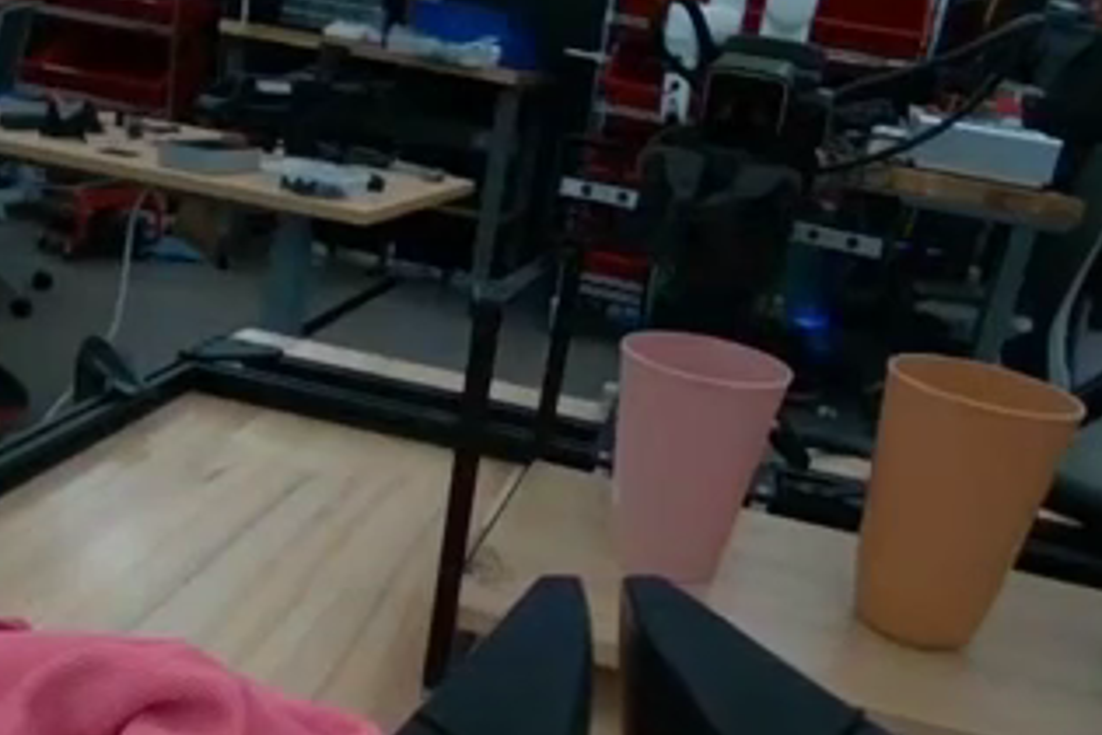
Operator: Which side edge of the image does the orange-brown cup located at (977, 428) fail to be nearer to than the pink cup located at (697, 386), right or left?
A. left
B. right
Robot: A
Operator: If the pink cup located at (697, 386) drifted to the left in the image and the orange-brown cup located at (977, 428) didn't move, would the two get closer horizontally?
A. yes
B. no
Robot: B
